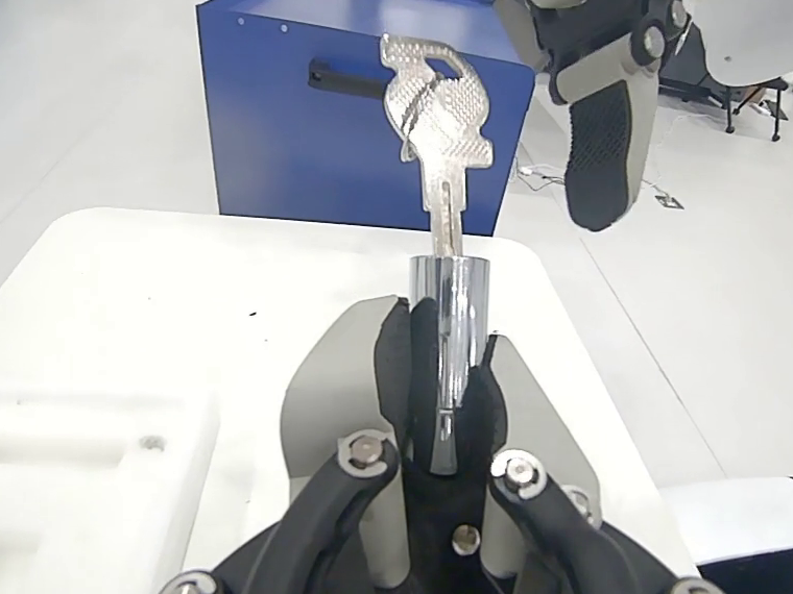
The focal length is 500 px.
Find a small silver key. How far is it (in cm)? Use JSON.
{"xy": [438, 114], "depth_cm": 12.5}
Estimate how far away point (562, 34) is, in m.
0.152
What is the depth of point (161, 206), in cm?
166.0
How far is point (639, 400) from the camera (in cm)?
143.0
